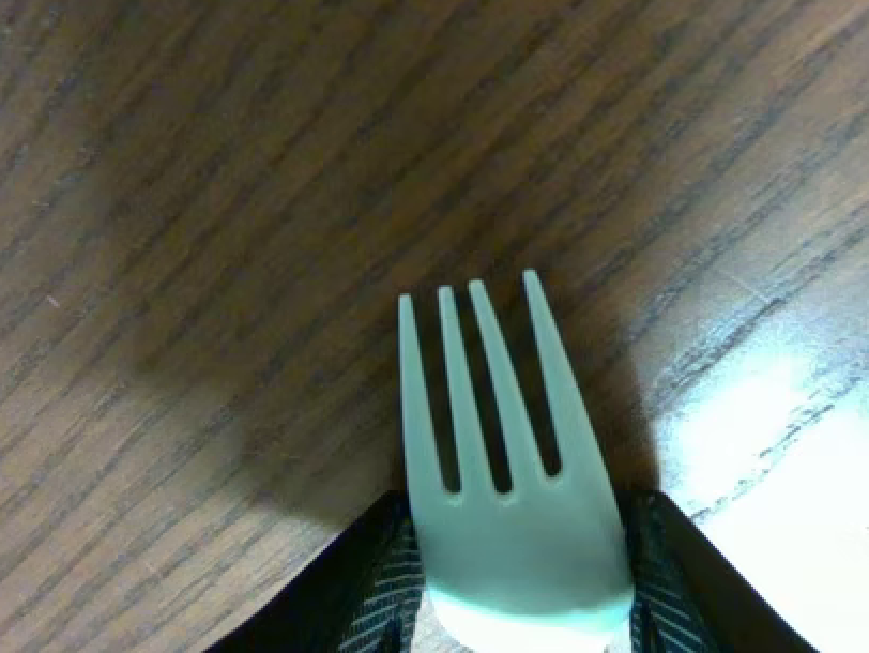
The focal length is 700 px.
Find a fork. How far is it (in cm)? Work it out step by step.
Pixel: (521, 549)
Edge pixels: (411, 503), (605, 465)
Apparent span = √((605 − 411)² + (503 − 465)²) = 198 px
Actual span ≈ 2.5 cm
Distance = focal length × actual span / apparent span = 700 × 2.5 / 198 = 8.8 cm
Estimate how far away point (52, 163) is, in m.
0.080
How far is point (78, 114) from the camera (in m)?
0.078
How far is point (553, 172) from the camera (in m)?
0.079
